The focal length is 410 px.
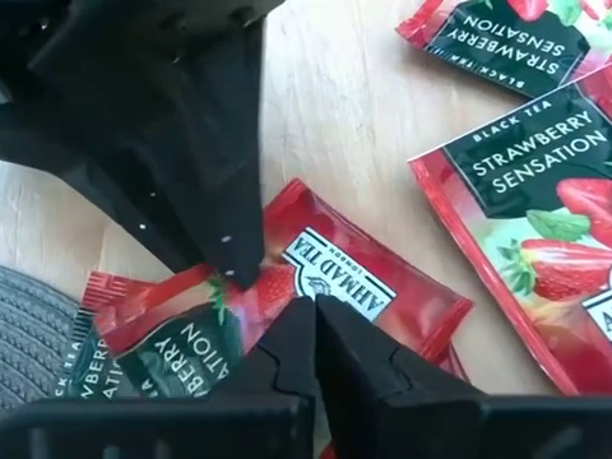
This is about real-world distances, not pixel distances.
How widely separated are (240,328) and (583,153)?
4.15 inches

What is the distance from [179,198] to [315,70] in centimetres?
7.4

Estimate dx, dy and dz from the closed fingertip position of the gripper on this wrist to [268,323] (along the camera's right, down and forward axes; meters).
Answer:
(-0.011, 0.006, 0.004)

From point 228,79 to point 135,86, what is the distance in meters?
0.023

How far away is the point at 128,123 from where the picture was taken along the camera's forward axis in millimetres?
101

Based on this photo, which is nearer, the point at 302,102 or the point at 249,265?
the point at 249,265

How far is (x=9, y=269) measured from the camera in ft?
0.447

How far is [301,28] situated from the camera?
0.161m

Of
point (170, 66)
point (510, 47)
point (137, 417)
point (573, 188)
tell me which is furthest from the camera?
point (510, 47)

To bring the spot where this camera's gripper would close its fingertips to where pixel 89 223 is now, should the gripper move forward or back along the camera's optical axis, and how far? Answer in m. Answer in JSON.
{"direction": "forward", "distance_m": 0.030}

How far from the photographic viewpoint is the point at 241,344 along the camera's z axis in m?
0.112

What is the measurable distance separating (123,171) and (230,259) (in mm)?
40

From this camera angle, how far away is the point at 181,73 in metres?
0.096

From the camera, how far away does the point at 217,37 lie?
9.7cm

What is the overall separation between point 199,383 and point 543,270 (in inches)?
3.72

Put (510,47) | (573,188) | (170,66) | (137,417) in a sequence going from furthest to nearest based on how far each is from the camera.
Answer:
(510,47) → (573,188) → (170,66) → (137,417)

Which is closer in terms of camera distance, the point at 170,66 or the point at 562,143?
the point at 170,66

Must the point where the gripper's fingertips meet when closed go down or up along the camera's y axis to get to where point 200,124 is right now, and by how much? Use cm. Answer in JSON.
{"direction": "up", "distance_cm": 4.7}

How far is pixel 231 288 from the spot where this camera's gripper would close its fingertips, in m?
0.024

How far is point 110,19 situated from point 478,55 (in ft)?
0.367

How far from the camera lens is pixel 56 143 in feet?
0.337

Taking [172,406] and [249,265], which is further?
[249,265]

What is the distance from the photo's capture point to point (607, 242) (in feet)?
0.358

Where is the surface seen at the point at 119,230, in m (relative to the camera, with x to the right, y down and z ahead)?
(-0.064, 0.000, 0.136)

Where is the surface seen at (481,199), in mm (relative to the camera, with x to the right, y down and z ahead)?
(48, -8, 119)

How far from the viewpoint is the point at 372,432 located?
0.210 feet

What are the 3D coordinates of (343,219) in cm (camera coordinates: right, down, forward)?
(1.1, -0.3, 12.3)
